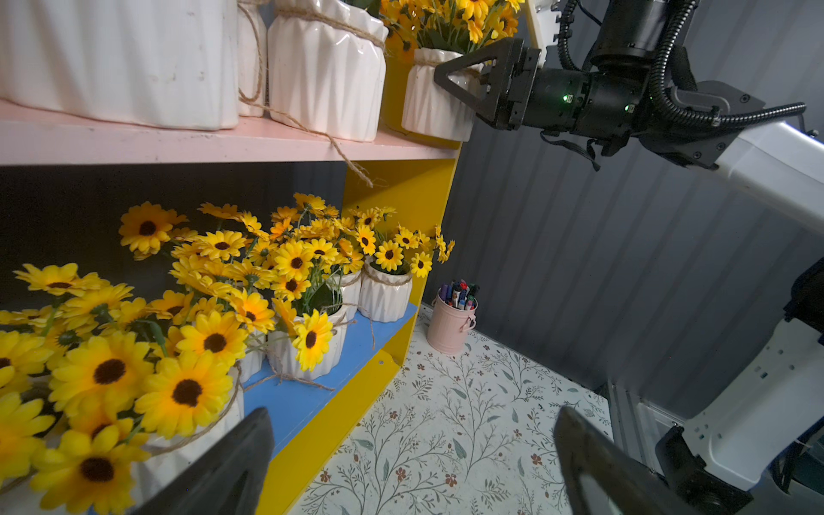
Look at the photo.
In this image, the depth of the blue board seen at column 293, row 401 is roughly 318 millimeters.
To center on the blue board seen at column 293, row 401, the arm must translate left.
